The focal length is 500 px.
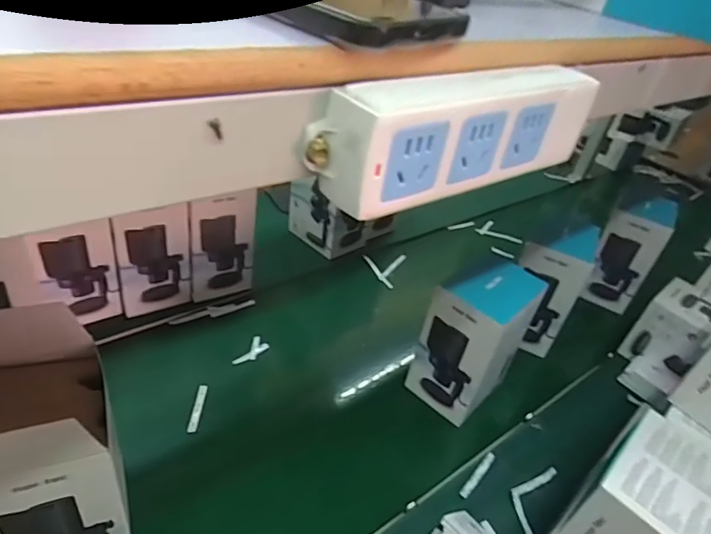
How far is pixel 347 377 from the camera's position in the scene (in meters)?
1.251

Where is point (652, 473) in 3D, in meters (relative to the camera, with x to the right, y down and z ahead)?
(0.307, 0.212, 0.510)

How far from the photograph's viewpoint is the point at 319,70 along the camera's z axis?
193 mm

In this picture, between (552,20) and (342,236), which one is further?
(342,236)

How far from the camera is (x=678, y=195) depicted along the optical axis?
5.472 ft

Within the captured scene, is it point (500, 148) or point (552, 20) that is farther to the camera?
point (552, 20)

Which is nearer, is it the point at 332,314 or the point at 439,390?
the point at 439,390

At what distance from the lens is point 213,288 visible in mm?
954

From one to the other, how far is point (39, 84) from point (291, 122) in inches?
3.52

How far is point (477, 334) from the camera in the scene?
0.714 meters

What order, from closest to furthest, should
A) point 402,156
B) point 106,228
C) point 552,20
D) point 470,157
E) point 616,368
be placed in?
1. point 402,156
2. point 470,157
3. point 552,20
4. point 106,228
5. point 616,368

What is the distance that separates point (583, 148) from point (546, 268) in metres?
0.938

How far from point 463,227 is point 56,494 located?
108.4cm

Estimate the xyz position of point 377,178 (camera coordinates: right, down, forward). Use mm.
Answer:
(9, -37, 206)

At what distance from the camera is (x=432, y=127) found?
0.687 feet

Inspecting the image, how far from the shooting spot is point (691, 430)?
576 millimetres

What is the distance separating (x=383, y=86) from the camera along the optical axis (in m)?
0.202

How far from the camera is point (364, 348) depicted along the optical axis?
1212mm

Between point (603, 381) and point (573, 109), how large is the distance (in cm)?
82.4

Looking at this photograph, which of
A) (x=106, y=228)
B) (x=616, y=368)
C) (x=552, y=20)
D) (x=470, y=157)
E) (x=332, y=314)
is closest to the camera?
(x=470, y=157)

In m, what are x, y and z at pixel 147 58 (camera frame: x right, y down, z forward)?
(-0.065, -0.065, 0.155)

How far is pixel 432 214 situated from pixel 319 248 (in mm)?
346

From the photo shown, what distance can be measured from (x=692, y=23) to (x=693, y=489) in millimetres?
439
